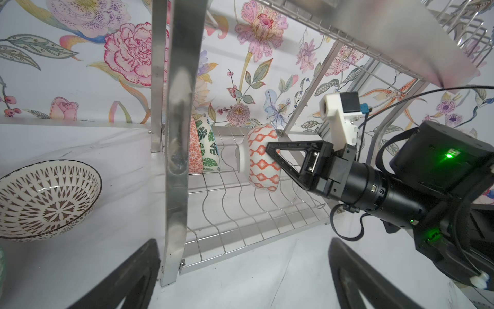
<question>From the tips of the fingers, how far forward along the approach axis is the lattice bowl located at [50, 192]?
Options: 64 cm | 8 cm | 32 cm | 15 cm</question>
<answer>15 cm</answer>
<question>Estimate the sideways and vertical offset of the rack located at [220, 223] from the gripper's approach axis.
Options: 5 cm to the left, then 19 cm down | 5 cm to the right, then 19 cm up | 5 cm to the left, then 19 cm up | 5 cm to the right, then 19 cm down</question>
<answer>5 cm to the left, then 19 cm down</answer>
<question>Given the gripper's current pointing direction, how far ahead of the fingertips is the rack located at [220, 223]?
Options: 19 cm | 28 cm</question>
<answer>19 cm</answer>
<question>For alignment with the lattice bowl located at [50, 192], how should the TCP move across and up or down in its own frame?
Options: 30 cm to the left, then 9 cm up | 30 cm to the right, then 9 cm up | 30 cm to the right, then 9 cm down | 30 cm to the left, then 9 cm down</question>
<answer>30 cm to the left, then 9 cm down</answer>
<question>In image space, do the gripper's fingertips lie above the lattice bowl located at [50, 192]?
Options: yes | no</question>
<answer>no</answer>
